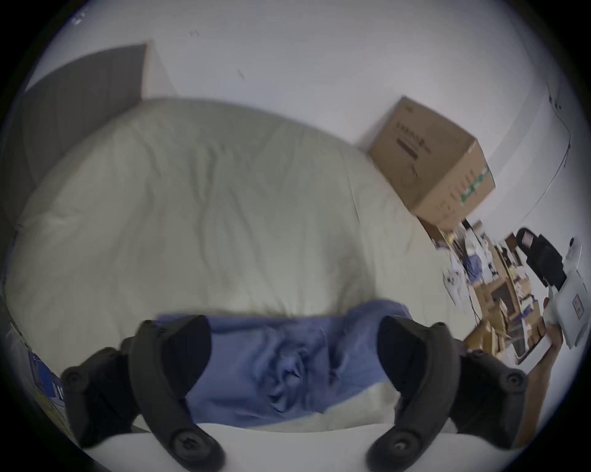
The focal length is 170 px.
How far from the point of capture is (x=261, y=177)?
405 millimetres

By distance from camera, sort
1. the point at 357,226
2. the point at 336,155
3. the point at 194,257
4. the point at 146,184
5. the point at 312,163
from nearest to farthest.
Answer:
the point at 194,257 → the point at 146,184 → the point at 357,226 → the point at 312,163 → the point at 336,155

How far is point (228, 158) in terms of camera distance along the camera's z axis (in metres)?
0.41

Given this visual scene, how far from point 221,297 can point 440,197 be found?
0.95m

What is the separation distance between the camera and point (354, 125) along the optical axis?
37.01 inches

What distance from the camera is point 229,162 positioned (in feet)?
1.30

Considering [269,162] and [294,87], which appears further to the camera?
[294,87]

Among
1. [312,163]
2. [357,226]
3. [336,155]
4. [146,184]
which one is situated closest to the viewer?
[146,184]

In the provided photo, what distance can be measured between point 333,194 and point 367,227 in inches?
5.29

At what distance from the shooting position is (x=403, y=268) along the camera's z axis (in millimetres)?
426

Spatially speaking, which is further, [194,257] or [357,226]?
[357,226]

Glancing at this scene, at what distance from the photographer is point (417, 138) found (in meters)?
0.69

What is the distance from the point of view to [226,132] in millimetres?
490

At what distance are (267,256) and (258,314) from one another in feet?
0.32

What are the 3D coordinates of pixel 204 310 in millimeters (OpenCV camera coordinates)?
(-121, 98, 198)

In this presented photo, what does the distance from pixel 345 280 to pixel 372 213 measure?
0.30 metres

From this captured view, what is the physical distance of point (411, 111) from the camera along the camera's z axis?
70.7cm

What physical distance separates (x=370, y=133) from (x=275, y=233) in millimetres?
1111

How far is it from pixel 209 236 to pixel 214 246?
2.1 cm

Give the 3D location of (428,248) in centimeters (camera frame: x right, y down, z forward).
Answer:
(54.6, 4.7, 58.9)

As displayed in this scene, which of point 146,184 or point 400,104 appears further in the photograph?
point 400,104

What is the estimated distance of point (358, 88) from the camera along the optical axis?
29.08 inches

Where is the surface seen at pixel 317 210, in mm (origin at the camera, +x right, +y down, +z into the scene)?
(51, -63, 413)
